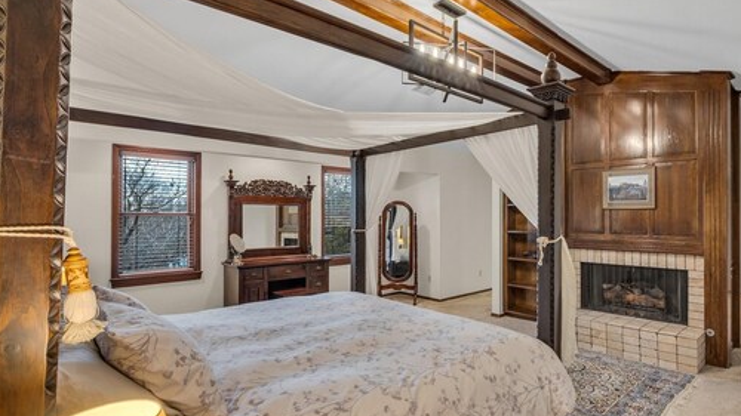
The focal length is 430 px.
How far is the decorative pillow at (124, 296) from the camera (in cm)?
200.5
